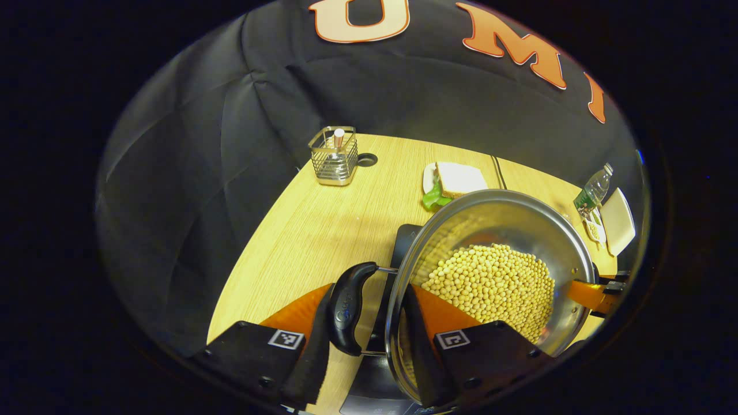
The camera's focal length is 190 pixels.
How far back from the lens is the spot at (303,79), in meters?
0.410 m.

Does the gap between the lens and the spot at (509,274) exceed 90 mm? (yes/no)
Yes.

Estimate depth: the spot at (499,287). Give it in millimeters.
151 mm.

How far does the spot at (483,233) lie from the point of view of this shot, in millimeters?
191 mm.

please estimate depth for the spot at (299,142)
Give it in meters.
0.607 m.

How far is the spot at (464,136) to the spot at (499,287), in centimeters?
49.6 cm.

